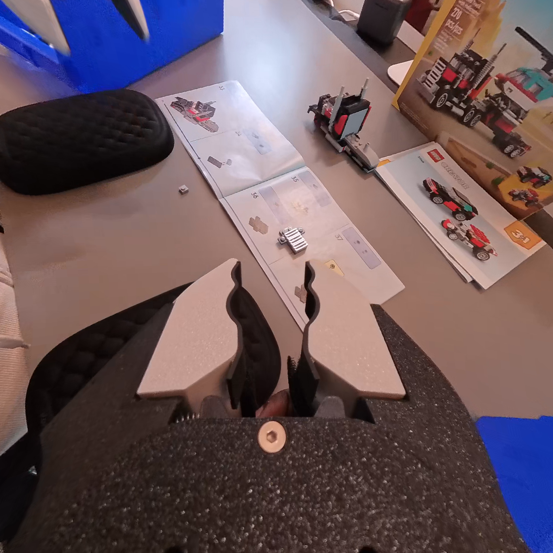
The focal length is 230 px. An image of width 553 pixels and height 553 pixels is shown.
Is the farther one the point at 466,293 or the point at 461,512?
the point at 466,293

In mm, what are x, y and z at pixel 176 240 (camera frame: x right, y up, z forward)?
(-106, 39, 246)

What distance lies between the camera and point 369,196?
0.300 m

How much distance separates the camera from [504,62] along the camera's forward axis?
0.255 meters

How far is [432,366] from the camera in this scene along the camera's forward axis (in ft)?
0.231

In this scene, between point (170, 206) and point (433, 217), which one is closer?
point (170, 206)

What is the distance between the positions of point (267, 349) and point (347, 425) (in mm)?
150

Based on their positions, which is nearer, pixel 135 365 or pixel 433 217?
pixel 135 365

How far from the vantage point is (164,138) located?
27.8cm

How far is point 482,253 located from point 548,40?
209 millimetres

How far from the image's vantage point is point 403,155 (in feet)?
1.094

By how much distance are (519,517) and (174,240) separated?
307 mm

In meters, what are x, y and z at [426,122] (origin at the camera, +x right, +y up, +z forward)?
(0.226, 0.231, 0.348)

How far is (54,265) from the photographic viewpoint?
22.2cm

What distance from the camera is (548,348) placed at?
0.244 meters

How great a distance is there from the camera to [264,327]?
0.207m

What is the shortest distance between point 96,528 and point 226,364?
0.124 ft
